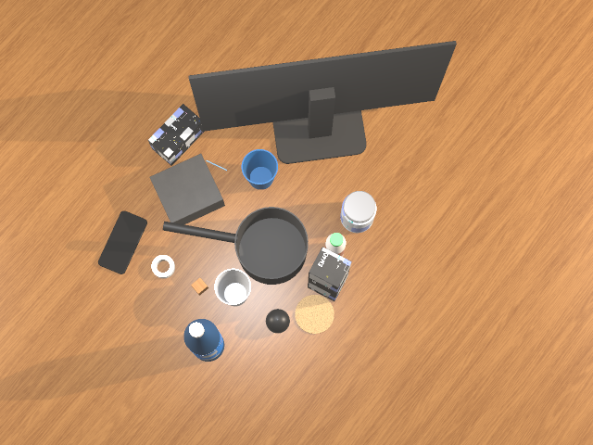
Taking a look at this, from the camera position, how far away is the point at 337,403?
2376 millimetres

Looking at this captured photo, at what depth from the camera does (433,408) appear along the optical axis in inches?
93.47

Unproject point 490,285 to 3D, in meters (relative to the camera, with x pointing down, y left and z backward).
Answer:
(0.149, -0.461, -2.439)

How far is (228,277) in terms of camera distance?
2385mm

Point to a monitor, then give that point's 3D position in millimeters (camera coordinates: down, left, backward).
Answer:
(321,96), at (-275, -54, -2249)

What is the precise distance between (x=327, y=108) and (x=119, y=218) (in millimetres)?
573

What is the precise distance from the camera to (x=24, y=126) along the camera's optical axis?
2.527m

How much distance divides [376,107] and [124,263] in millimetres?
705

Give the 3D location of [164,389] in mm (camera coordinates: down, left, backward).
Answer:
(388, 307, -2383)

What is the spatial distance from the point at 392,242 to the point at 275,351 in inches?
15.05

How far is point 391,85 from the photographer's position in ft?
7.552

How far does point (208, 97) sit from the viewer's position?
2.215 m

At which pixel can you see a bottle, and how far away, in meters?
(335,243), 2.322 meters

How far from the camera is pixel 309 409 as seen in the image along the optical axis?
2.373m

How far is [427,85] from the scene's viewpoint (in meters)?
2.335

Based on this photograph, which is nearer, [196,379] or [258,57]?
[196,379]

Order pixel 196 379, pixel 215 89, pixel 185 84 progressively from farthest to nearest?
pixel 185 84, pixel 196 379, pixel 215 89

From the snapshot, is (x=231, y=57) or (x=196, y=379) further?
(x=231, y=57)

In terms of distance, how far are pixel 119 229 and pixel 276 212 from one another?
1.247 ft
